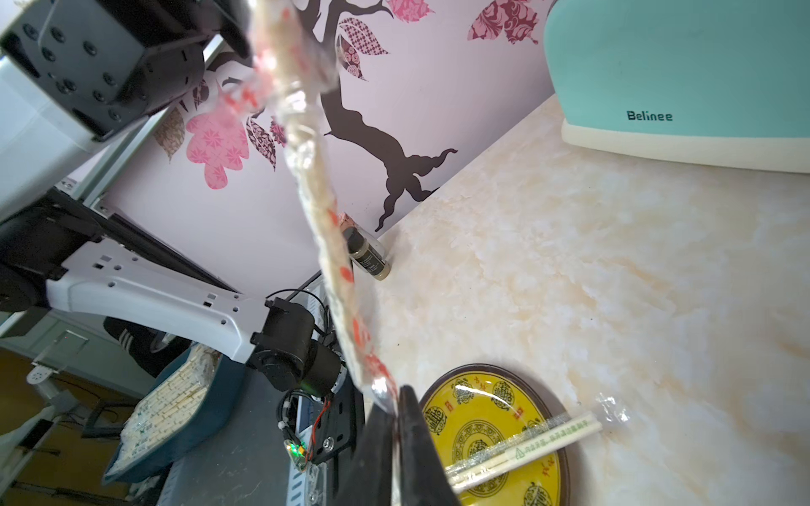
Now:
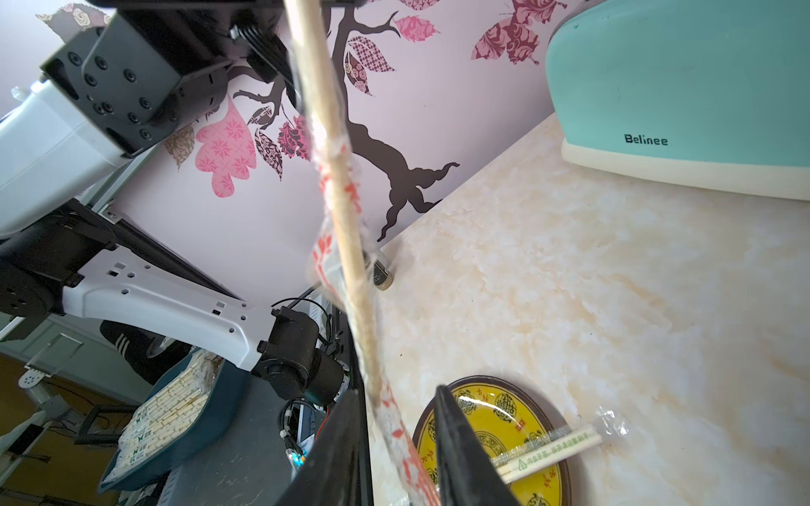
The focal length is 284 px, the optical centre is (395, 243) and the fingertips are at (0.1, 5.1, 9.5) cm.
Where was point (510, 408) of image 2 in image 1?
[508, 396]
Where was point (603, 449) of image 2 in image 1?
[603, 436]
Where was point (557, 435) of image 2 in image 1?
[556, 423]
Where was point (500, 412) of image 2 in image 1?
[497, 400]
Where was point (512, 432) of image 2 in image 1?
[510, 421]
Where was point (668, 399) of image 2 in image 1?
[671, 385]
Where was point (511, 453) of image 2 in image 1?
[508, 442]
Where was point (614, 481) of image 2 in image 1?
[614, 469]
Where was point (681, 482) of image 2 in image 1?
[685, 469]
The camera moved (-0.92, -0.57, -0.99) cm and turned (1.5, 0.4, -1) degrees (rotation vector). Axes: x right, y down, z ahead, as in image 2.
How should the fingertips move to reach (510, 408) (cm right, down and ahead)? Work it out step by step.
Match in image 1: (508, 396)
Lens distortion: small
Without the rotation = (508, 396) rotated by (-1.5, -0.4, 1) degrees = (505, 407)
Parallax in x = 505 - 510 = -5 px, too small to triangulate
Depth: about 27.9 cm
Right of the camera: about 11.4 cm
Down from the camera: about 15.2 cm
Offset = (right, down, depth) - fingertips = (11.4, 15.2, 27.9) - (0.1, 5.1, 9.5) = (11.3, 10.1, 18.4) cm
Would closing now pinch that exact spot? no
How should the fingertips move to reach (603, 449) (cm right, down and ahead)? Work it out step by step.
Match in image 1: (603, 436)
Lens distortion: small
Without the rotation = (603, 436) rotated by (-1.5, -0.4, 1) degrees = (600, 450)
Parallax in x = 600 - 603 = -3 px, too small to triangulate
Depth: about 22.8 cm
Right of the camera: about 16.8 cm
Down from the camera: about 15.5 cm
Offset = (right, down, depth) - fingertips = (16.8, 15.5, 22.8) - (0.1, 5.1, 9.5) = (16.7, 10.4, 13.3) cm
Would closing now pinch that exact spot? no
